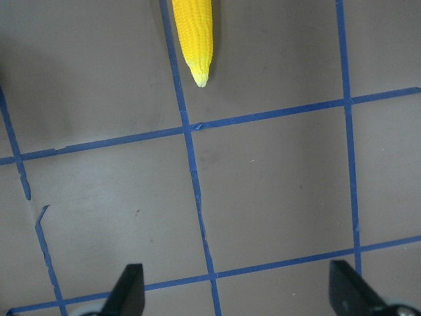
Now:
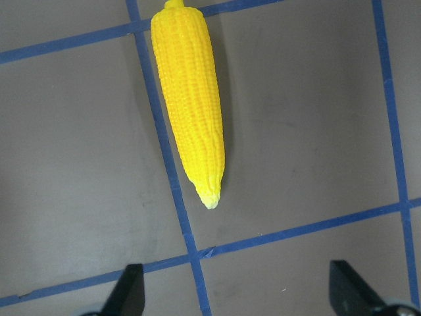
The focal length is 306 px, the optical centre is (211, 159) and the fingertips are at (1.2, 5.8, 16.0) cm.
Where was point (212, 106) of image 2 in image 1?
[205, 4]
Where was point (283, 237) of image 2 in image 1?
[254, 119]
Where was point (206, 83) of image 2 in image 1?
out of view
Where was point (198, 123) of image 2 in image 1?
[194, 15]
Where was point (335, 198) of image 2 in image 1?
[294, 91]
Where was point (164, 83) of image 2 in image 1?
out of view
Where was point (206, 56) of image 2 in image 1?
out of view
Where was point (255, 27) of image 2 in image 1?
out of view
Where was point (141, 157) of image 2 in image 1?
[151, 48]
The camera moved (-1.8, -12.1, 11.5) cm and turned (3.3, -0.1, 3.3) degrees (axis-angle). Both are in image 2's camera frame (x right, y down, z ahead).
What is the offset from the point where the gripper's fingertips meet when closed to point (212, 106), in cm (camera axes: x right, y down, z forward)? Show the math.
In image 1: (205, 4)
Lens distortion: small
Corrected for the turn = (205, 4) rotated by (-3.3, 0.1, -3.3) degrees = (198, 26)
Parallax in y = 26 − 106 = -80 px
Pixels from centre = 26 − 159 = -133 px
Depth = (focal length × move down − pixels from centre × move ahead) ÷ parallax = (306 × (-12.1) − (-133) × 11.5) ÷ (-80) = (-3702.6 − (-1529.5)) ÷ (-80) = -2173.1 ÷ (-80) = 27.2 cm
Right of the camera = (x − centre x) × depth ÷ focal length = (212 − 211) × 27.2 ÷ 306 = 0.1 cm
Down from the camera = (y − centre y) × depth ÷ focal length = (106 − 159) × 27.2 ÷ 306 = -4.7 cm
From the fingertips = (right, down, depth) − fingertips = (0.1, -4.7, 27.2) − (1.2, 5.8, 16.0) = (-1.1, -10.5, 11.2) cm
Would the fingertips close on that exact spot? no
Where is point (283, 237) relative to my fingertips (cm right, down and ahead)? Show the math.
In image 1: (254, 119)
Lens distortion: small
Corrected for the turn = (254, 119) rotated by (-3.3, 0.1, -3.3) degrees = (252, 134)
Parallax in y = 134 − 237 = -103 px
Pixels from centre = 134 − 159 = -25 px
Depth = (focal length × move down − pixels from centre × move ahead) ÷ parallax = (306 × (-12.1) − (-25) × 11.5) ÷ (-103) = (-3702.6 − (-287.5)) ÷ (-103) = -3415.1 ÷ (-103) = 33.2 cm
Right of the camera = (x − centre x) × depth ÷ focal length = (283 − 211) × 33.2 ÷ 306 = 7.8 cm
Down from the camera = (y − centre y) × depth ÷ focal length = (237 − 159) × 33.2 ÷ 306 = 8.5 cm
From the fingertips = (right, down, depth) − fingertips = (7.8, 8.5, 33.2) − (1.2, 5.8, 16.0) = (6.6, 2.7, 17.2) cm
Would the fingertips close on that exact spot? no
